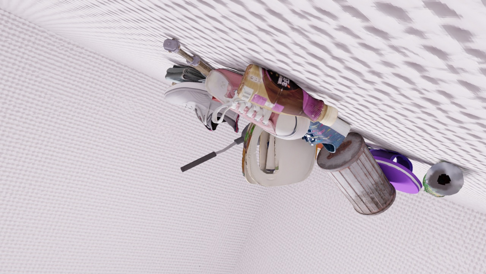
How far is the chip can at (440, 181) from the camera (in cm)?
82.3
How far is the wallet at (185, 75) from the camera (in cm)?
103.4
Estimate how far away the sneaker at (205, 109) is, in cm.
98.2
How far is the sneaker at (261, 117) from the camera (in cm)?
65.1
